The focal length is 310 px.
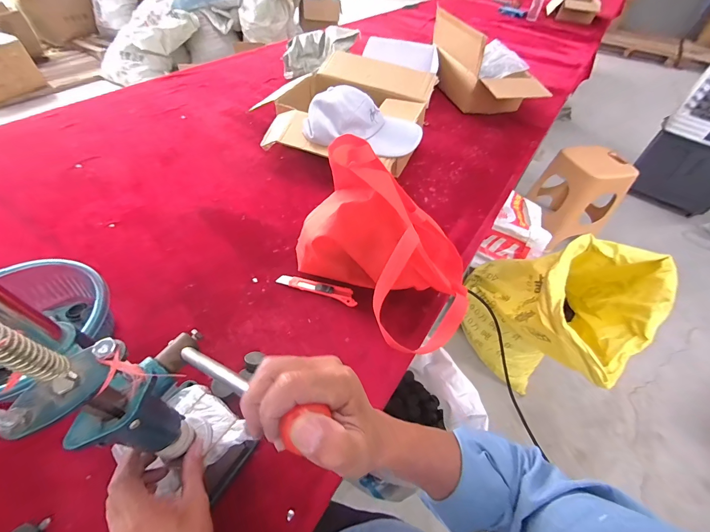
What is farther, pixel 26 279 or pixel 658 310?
pixel 658 310

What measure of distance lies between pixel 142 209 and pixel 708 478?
1905mm

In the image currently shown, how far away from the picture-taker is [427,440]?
285mm

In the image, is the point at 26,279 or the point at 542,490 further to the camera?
the point at 26,279

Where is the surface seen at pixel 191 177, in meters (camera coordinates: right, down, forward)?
(-0.418, -0.227, 0.781)

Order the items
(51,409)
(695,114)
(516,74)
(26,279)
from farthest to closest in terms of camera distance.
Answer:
1. (695,114)
2. (516,74)
3. (26,279)
4. (51,409)

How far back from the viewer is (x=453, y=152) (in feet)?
3.061

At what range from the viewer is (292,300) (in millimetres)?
577

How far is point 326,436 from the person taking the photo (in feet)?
0.608

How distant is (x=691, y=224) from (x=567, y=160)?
116.1 centimetres

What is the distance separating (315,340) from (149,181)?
0.605 m

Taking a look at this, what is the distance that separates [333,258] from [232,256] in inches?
9.09

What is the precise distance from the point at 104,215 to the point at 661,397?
192.6 cm

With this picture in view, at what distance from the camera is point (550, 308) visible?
0.763 meters

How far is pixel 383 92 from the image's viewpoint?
3.059ft

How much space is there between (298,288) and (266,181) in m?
0.355

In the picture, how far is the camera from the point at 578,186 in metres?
1.565

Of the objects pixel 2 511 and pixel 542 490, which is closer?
pixel 542 490

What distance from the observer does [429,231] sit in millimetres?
514

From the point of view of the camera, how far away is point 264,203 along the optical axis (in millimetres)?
740

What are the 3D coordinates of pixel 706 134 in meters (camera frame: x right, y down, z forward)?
(1.944, -0.727, 1.688)

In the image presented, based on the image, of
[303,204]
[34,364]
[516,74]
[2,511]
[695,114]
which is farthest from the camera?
[695,114]

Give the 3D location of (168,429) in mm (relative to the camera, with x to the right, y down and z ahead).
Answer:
(-193, 168, 315)
